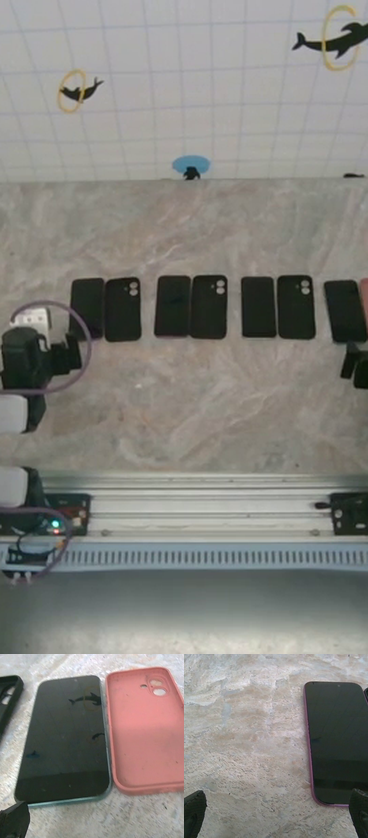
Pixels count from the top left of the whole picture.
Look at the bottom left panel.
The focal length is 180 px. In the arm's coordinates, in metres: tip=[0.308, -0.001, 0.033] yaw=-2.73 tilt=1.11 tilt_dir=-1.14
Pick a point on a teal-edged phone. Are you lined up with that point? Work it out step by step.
Teal-edged phone: pixel (67, 739)
Going straight down, the gripper lands at: (116, 824)
Offset right in the image ≈ -0.042 m
Offset up in the image ≈ 0.066 m
Image right, in the arm's axes = (cos(yaw), sin(yaw)) = (cos(-2.73), sin(-2.73)) = (-0.916, -0.400)
Image up, in the arm's axes = (-sin(yaw), cos(yaw)) = (0.400, -0.916)
Move = offset right · image right + offset up · image up = -0.042 · (-0.916, -0.400) + 0.066 · (0.400, -0.916) = (0.065, -0.044) m
Goal = tip + move = (0.308, -0.001) + (0.065, -0.044) = (0.373, -0.045) m
Length of the move = √(0.065² + (-0.044)²) = 0.078 m
Lined up (within 0.02 m)? 0.078 ≥ 0.02, so no
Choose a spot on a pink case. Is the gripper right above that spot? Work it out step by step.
Pink case: pixel (157, 732)
Going straight down, the gripper lands at: (116, 824)
Offset right in the image ≈ 0.038 m
Offset up in the image ≈ 0.079 m
Image right, in the arm's axes = (cos(yaw), sin(yaw)) = (cos(-2.73), sin(-2.73)) = (-0.916, -0.400)
Image up, in the arm's axes = (-sin(yaw), cos(yaw)) = (0.400, -0.916)
Move = offset right · image right + offset up · image up = 0.038 · (-0.916, -0.400) + 0.079 · (0.400, -0.916) = (-0.003, -0.088) m
Goal = tip + move = (0.308, -0.001) + (-0.003, -0.088) = (0.305, -0.089) m
Length of the move = √((-0.003)² + (-0.088)²) = 0.088 m
Lined up (within 0.02 m)? 0.088 ≥ 0.02, so no
